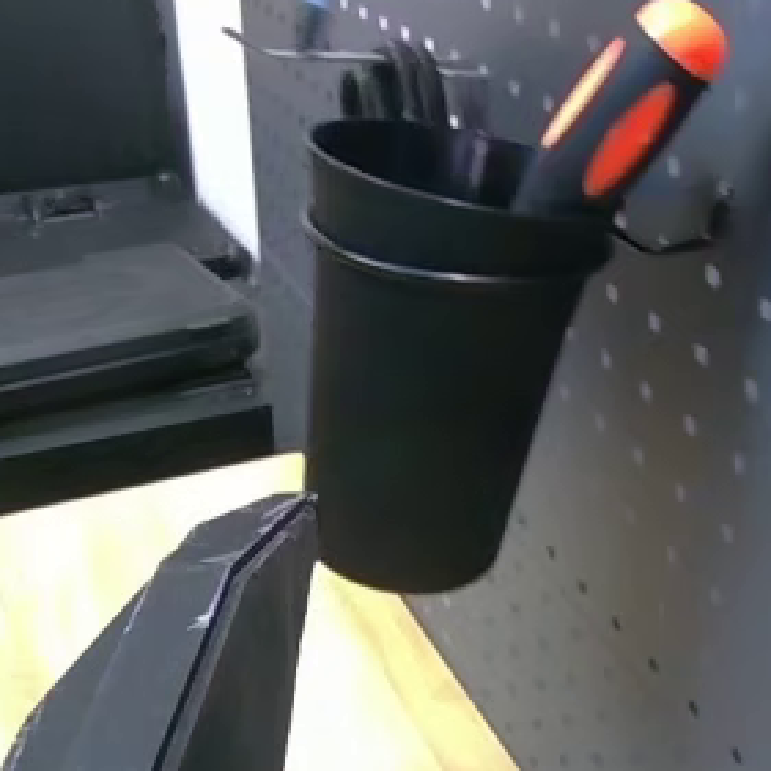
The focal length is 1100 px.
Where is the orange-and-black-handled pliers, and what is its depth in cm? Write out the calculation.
Location: (629, 102)
Endpoints: (547, 212), (702, 6)
Apparent size = √((702 − 547)² + (212 − 6)²) = 258 px
Real size ≈ 5.8 cm
Depth = focal length × real size / apparent size = 1100 × 5.8 / 258 = 24.7 cm
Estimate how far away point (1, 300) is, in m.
1.043
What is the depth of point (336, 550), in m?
0.315
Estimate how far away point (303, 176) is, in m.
0.624
